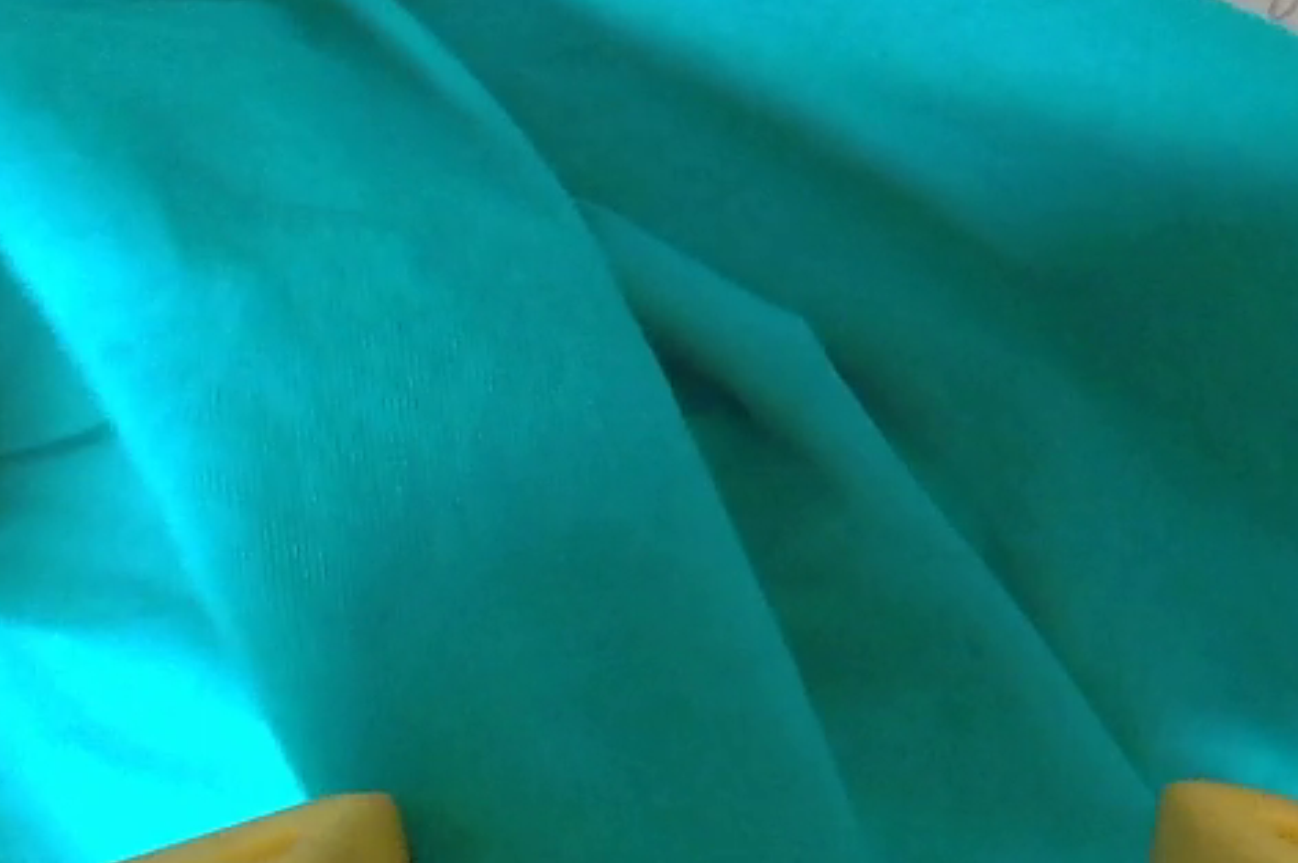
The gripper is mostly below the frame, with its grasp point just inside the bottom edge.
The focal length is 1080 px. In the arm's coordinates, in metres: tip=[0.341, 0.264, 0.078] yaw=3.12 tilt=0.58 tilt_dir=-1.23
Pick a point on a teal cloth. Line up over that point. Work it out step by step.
Teal cloth: at (622, 320)
Spot straight below the gripper: (816, 795)
Offset right in the picture ≈ -0.023 m
Offset up in the picture ≈ 0.053 m
Picture right, in the arm's axes = (cos(yaw), sin(yaw)) = (cos(3.12), sin(3.12)) = (-1.000, 0.022)
Picture up, in the arm's axes = (-sin(yaw), cos(yaw)) = (-0.022, -1.000)
Move = offset right × picture right + offset up × picture up = -0.023 × (-1.000, 0.022) + 0.053 × (-0.022, -1.000) = (0.022, -0.054) m
Target = tip + move = (0.341, 0.264) + (0.022, -0.054) = (0.363, 0.210) m
Distance to move = √(0.022² + (-0.054)²) = 0.058 m
Lined up before moving (within 0.02 m)? 0.058 ≥ 0.02, so no
